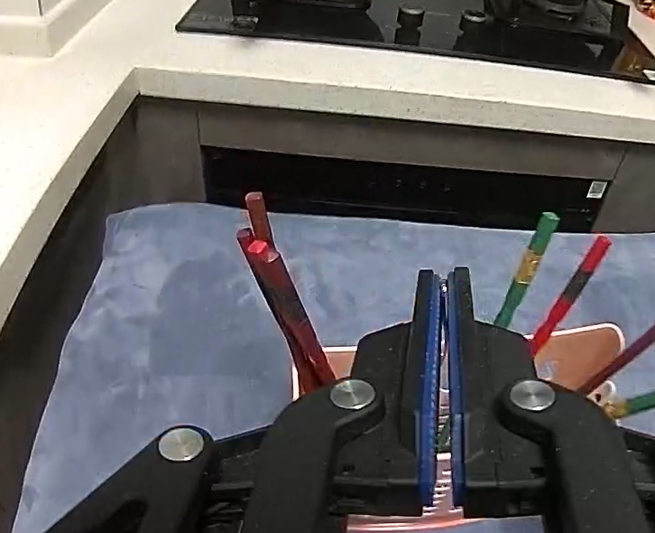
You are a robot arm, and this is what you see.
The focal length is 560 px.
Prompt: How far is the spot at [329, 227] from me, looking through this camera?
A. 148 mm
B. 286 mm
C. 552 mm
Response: C

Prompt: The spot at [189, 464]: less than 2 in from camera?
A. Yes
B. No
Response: B

